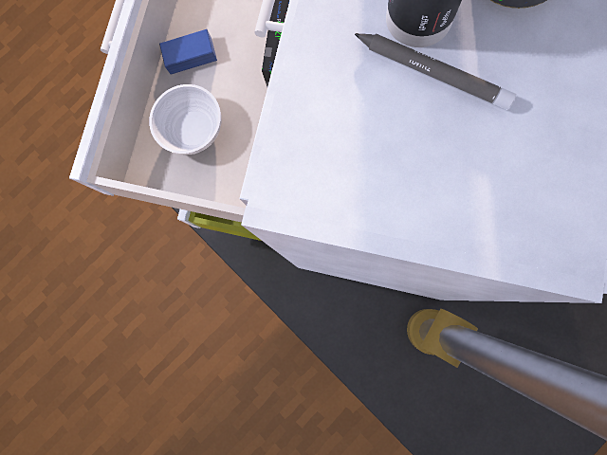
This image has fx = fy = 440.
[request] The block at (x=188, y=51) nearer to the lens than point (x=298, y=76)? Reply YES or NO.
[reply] NO
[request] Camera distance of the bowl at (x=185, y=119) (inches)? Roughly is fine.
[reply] 21
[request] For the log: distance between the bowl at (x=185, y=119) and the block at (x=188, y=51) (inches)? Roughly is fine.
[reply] 3
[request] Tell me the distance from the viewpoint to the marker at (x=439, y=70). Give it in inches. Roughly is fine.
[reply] 13
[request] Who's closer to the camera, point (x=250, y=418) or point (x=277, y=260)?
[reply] point (x=277, y=260)
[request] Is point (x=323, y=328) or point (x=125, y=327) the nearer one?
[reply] point (x=323, y=328)
